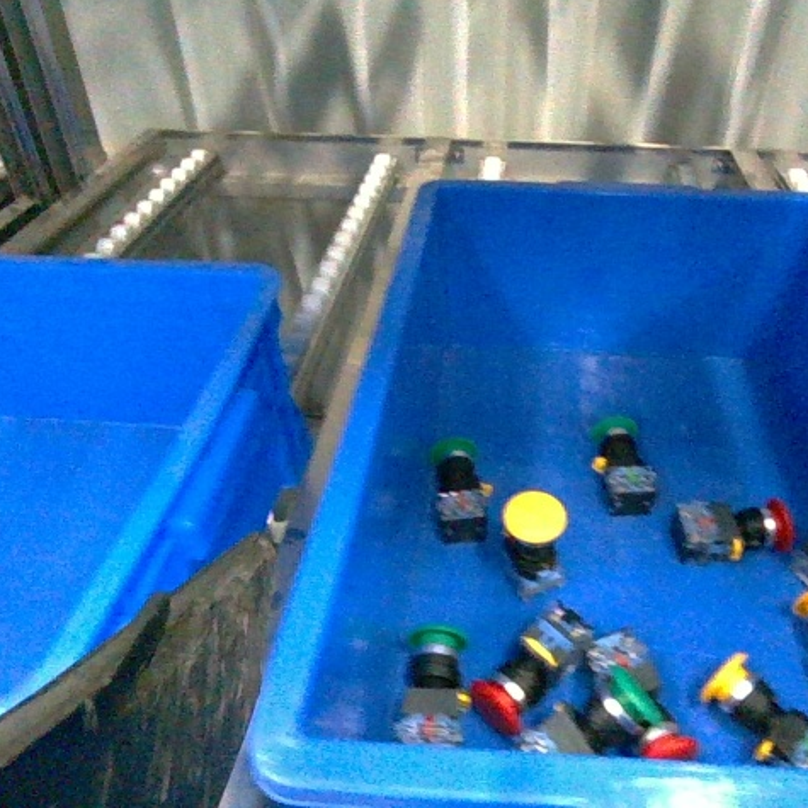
The physical width of the yellow button @ (536,517) comes out to 4.1 centimetres.
Of the deep blue bin @ (123,434) and the red button @ (494,705), the more remote from the camera is the deep blue bin.
From the lens, the yellow button @ (536,517) is about 43.2 centimetres away.
